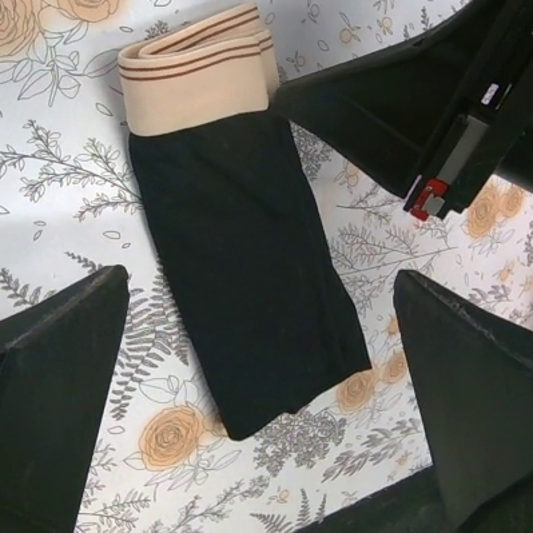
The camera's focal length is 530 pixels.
**Question:** When packing a bag, which of the beige waistband seen at (211, 71) or the black fabric seen at (265, 305) is the less bulky item to fit in?
**Answer:** the beige waistband

**Question:** When resizing the outline of the beige waistband seen at (211, 71) to match the black fabric seen at (265, 305), would a scale factor below 1 be an error?
**Answer:** yes

